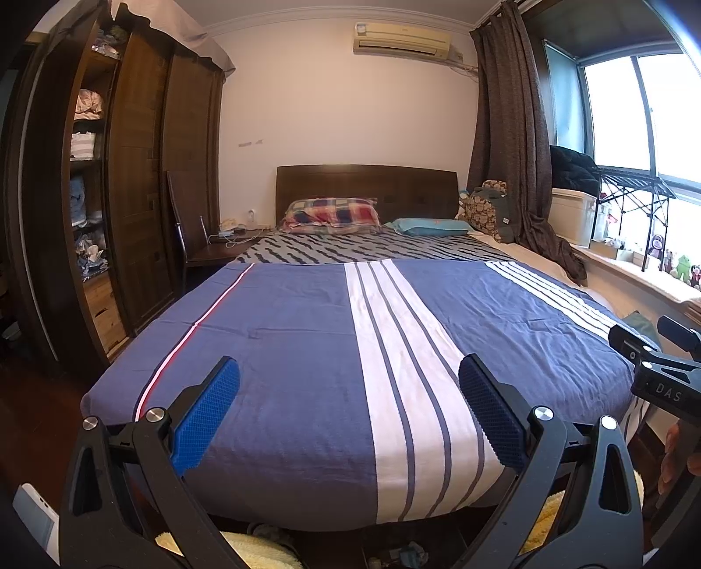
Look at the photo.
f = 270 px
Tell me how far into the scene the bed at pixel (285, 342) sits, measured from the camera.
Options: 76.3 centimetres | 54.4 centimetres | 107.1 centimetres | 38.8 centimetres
54.4 centimetres
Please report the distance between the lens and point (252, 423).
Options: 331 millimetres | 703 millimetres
331 millimetres
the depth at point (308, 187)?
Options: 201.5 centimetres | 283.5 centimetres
201.5 centimetres
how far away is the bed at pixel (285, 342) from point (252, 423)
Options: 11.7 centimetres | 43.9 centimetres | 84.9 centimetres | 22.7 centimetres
22.7 centimetres
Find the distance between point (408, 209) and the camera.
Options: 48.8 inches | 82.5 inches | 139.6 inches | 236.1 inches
82.5 inches
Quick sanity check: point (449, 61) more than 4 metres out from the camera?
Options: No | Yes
No
